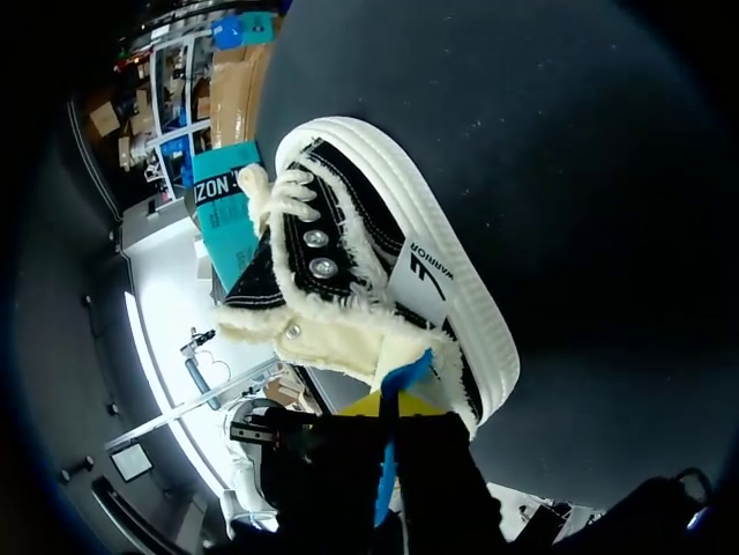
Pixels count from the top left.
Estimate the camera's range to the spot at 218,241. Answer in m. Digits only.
0.330
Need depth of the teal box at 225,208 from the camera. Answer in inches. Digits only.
13.2
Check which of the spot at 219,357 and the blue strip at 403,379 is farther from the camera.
spot at 219,357
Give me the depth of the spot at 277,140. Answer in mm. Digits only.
293
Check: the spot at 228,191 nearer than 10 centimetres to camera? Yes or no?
no
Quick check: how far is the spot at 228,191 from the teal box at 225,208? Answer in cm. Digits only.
3.9
